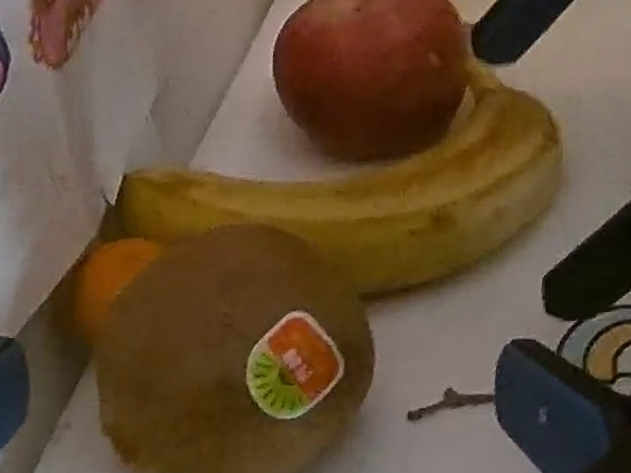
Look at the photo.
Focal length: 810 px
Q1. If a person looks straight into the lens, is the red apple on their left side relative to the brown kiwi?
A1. yes

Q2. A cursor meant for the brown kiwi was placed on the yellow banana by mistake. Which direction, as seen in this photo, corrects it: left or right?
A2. left

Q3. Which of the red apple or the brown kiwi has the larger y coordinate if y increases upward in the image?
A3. the red apple

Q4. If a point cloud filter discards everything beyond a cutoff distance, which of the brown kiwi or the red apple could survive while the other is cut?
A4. the brown kiwi

